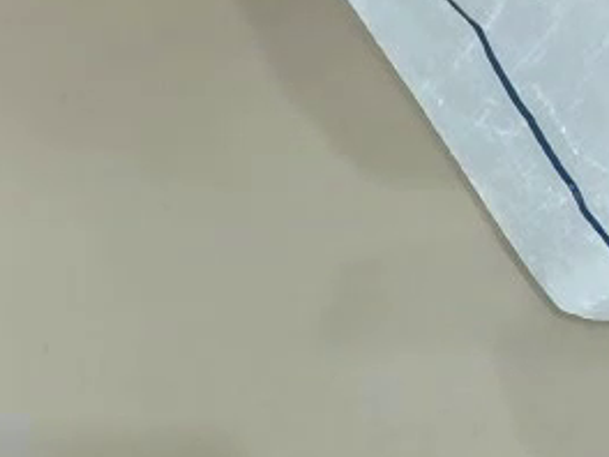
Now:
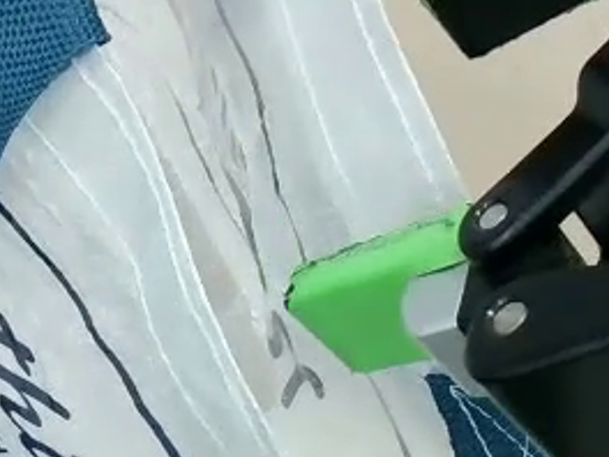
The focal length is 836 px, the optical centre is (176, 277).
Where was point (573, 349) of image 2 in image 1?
on the gripper
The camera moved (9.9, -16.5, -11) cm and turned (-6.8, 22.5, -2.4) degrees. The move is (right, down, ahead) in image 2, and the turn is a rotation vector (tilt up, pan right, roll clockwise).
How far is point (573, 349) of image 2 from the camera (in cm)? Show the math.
In image 1: it moves with the camera, so can't triangulate
Depth by eye ≈ 7.6 cm
